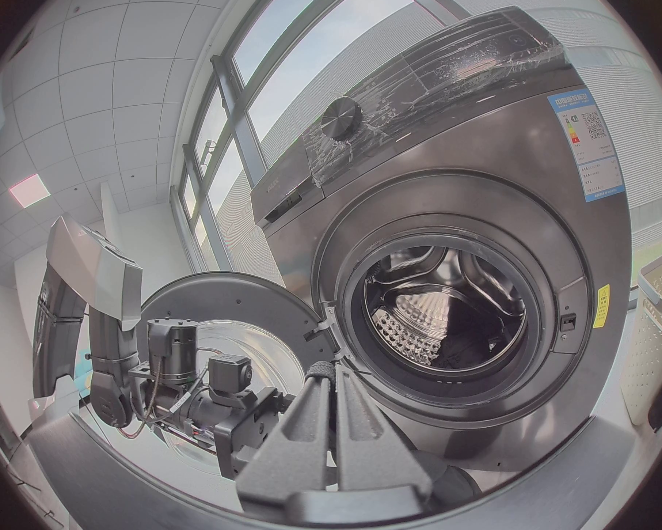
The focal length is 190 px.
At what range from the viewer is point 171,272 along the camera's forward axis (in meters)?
2.88

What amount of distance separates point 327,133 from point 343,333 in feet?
1.16

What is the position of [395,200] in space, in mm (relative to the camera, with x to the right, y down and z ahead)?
(83, -84, 231)

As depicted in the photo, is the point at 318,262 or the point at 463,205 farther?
the point at 318,262

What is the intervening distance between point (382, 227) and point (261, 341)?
0.927ft

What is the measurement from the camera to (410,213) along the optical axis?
0.739ft

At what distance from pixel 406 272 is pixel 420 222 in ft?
1.19

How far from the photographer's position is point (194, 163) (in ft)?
7.46

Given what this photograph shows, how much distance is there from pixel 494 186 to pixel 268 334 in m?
0.40

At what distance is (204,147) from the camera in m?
1.72

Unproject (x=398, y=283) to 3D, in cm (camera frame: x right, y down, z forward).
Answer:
(21.6, 5.8, 58.6)

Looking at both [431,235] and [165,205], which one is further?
[165,205]

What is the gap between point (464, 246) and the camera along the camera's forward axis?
7.55 inches

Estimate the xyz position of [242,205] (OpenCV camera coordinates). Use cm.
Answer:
(-86.2, -58.0, 169.4)

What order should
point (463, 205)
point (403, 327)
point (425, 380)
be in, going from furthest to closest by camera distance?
1. point (403, 327)
2. point (425, 380)
3. point (463, 205)

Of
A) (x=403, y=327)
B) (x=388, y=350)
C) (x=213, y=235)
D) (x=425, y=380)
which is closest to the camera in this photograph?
(x=425, y=380)

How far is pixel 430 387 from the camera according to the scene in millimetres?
312

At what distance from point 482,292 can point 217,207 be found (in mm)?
2674

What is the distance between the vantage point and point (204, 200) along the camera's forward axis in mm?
2325

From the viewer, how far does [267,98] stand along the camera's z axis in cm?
114.0

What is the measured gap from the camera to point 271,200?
35.8 centimetres

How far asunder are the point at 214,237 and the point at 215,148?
1.18m

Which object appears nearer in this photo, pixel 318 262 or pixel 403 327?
pixel 318 262
